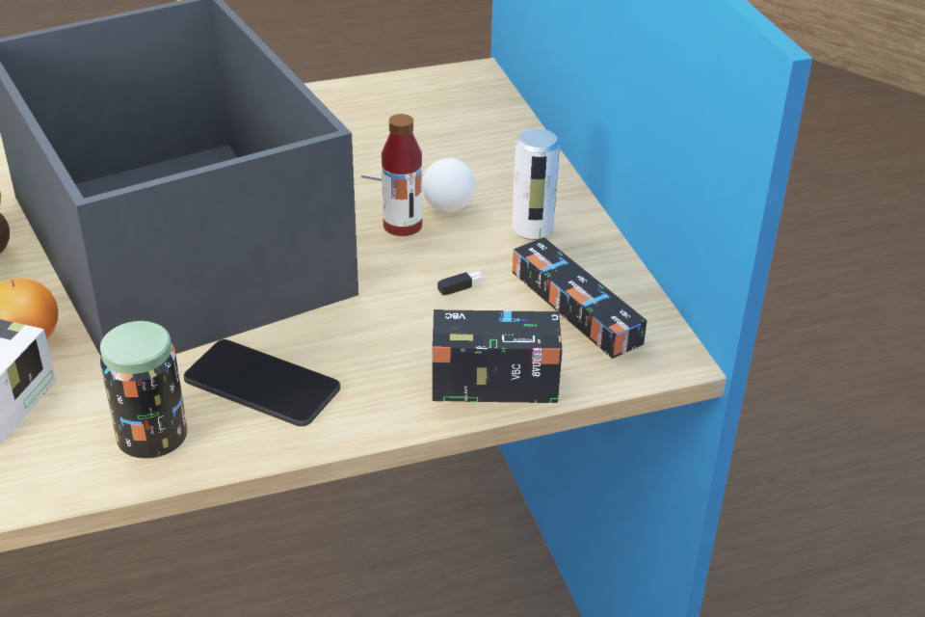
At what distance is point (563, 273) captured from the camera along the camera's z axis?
1.496 m

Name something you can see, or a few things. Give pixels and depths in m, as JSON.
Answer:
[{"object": "jar", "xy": [144, 389], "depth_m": 1.235}, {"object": "ball", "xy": [448, 185], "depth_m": 1.611}]

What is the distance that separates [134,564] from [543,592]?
0.685 meters

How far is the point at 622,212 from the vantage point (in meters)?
1.610

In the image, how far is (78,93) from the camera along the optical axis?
1.622 meters

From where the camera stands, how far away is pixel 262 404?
4.436 feet

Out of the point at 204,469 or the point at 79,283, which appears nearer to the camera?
the point at 204,469

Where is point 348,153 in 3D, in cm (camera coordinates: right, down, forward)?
(-12.4, -16.8, 139.4)

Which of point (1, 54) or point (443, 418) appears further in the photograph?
point (1, 54)

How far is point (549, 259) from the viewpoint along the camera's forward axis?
4.975 ft

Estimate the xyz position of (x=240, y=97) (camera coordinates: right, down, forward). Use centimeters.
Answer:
(-28.7, -27.2, 166.0)

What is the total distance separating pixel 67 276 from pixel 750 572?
125.8 cm

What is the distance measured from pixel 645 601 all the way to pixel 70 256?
0.909m

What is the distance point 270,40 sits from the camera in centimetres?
367.1

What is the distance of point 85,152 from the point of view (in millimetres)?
1672

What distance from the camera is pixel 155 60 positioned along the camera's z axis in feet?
5.413

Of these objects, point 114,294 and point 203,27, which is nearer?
point 114,294

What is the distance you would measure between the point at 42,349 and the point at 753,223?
2.452 feet
